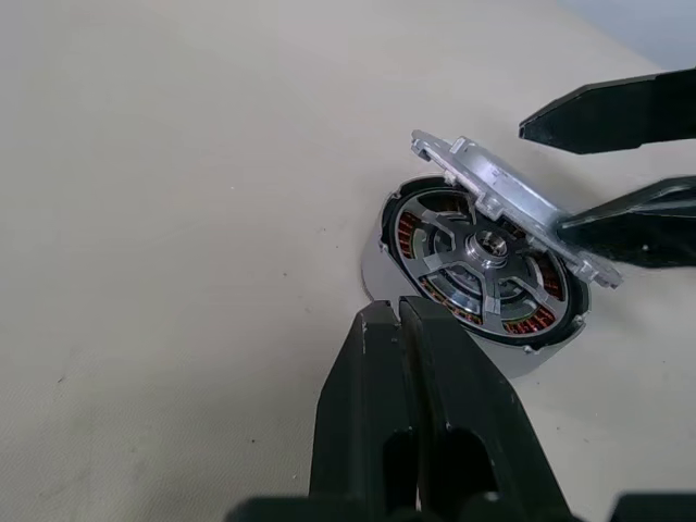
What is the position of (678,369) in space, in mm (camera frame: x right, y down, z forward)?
(157, 51, 203)

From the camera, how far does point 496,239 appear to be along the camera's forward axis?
168 mm

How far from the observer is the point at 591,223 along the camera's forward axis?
0.141m

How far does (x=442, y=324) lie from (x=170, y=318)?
106mm

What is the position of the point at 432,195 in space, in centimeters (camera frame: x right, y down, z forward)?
(3.4, -2.7, 17.4)

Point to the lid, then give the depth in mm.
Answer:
(512, 207), 147 mm

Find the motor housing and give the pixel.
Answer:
(479, 278)

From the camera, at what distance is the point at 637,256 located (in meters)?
0.139

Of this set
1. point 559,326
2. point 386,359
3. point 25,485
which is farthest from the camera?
point 559,326

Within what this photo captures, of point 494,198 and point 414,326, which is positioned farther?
point 494,198

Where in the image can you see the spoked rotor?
(483,256)

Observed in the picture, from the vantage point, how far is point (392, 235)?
0.159 metres

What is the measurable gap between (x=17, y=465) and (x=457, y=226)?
0.155m

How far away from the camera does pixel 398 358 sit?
2.86 inches

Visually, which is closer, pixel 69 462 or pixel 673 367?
pixel 69 462

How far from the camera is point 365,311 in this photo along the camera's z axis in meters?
0.091

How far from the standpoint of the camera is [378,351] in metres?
0.073

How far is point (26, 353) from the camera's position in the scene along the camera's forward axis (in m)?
0.129

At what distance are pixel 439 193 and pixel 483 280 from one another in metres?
0.041

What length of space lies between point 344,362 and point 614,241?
0.367 feet
